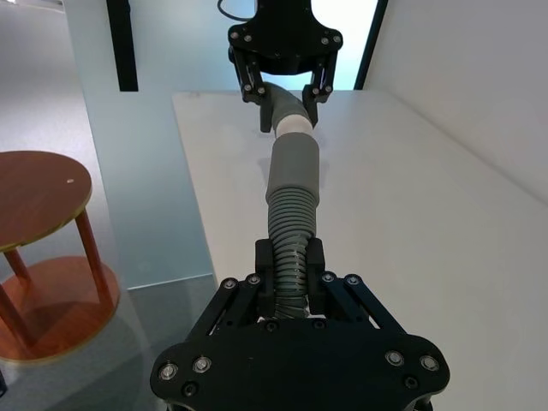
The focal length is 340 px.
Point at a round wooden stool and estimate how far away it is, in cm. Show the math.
Pixel: (57, 301)
Opposite edges: (59, 155), (59, 354)
Span in pixels = 354 - 155 = 199 px
True span ≈ 63.4 cm
Depth = focal length × true span / span in pixels = 340 × 63.4 / 199 = 108.3 cm
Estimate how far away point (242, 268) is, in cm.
34.9
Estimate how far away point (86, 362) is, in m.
1.087
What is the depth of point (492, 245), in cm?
42.8
